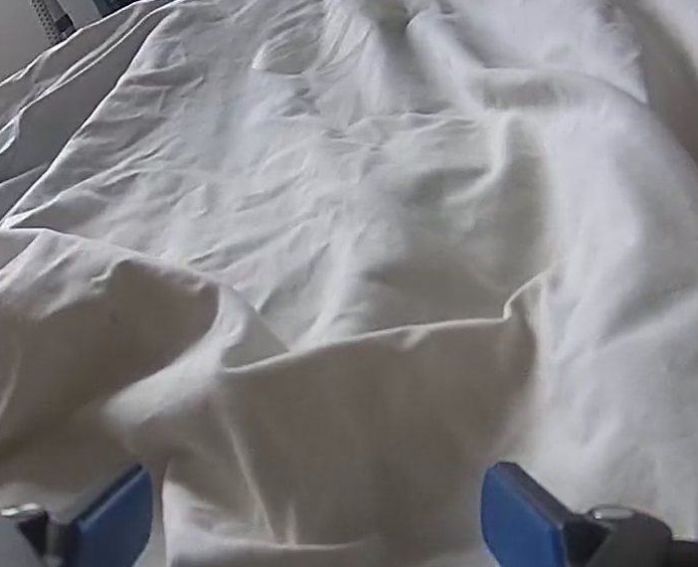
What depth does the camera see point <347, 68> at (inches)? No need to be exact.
I'd estimate 15 in.
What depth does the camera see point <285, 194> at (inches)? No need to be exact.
I'd estimate 12 in.
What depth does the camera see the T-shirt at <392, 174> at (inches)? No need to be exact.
I'd estimate 11 in.
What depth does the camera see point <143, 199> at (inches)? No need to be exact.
I'd estimate 14 in.
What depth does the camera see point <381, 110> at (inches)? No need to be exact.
I'd estimate 13 in.
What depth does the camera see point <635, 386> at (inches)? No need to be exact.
I'd estimate 6 in.
